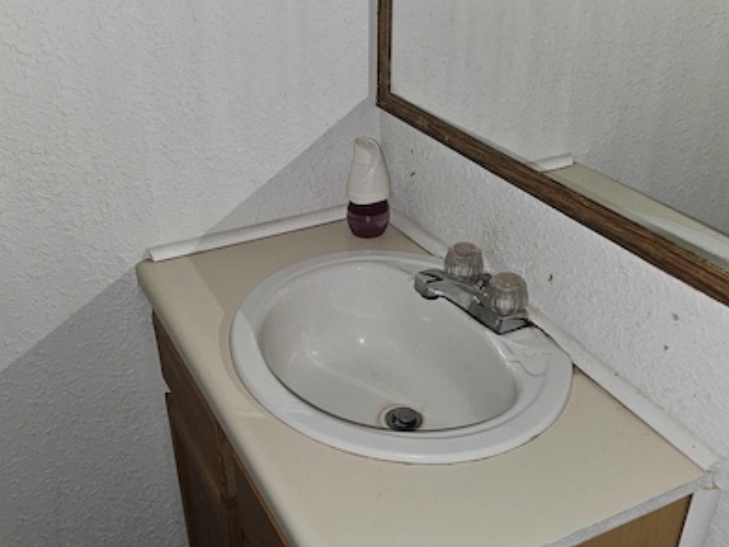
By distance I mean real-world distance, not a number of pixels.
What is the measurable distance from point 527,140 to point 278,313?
17.1 inches

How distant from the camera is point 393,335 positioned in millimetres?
1295

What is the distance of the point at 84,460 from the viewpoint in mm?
1454

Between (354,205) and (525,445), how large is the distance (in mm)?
583

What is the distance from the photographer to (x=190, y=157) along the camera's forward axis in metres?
1.31

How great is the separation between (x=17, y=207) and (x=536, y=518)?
2.83 ft

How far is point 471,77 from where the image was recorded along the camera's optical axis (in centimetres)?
123

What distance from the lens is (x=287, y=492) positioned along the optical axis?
88cm

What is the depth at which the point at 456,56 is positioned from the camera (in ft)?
4.13

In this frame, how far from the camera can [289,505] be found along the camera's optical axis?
861 mm

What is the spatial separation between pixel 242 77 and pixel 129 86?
0.18 metres

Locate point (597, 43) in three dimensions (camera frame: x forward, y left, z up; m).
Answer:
(1.01, -0.28, 0.27)

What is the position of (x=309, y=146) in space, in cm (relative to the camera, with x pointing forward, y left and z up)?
(140, 9, 21)

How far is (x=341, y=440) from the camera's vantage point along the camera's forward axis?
3.07 feet

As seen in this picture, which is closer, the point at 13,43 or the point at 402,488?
the point at 402,488

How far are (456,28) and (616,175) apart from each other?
40 centimetres

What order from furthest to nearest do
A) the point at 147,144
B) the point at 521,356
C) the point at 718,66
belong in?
1. the point at 147,144
2. the point at 521,356
3. the point at 718,66

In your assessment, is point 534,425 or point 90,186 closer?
point 534,425

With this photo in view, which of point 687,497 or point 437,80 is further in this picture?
point 437,80

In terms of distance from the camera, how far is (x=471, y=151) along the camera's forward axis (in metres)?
1.20

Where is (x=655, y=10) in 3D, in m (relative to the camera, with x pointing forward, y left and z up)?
(0.91, -0.31, 0.28)

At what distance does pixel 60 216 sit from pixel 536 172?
710 millimetres

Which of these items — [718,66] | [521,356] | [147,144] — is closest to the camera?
[718,66]
